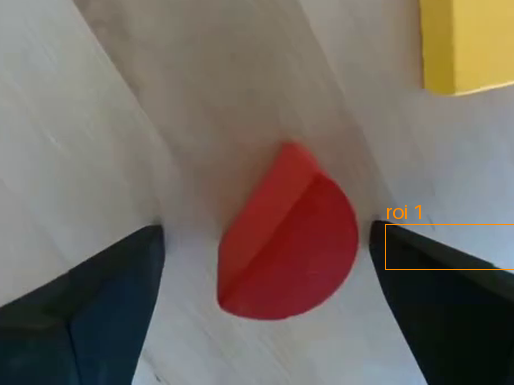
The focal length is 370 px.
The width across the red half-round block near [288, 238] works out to 3.3 centimeters.
